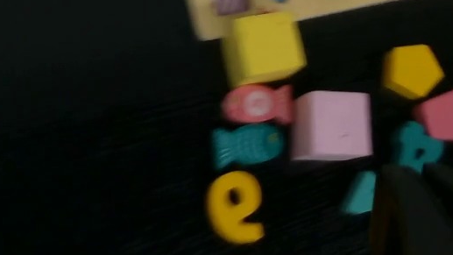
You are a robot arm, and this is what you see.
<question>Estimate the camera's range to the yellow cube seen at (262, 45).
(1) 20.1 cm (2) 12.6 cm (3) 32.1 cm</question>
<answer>3</answer>
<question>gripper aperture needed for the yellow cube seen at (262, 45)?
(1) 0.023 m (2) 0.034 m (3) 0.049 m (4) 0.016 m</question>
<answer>3</answer>
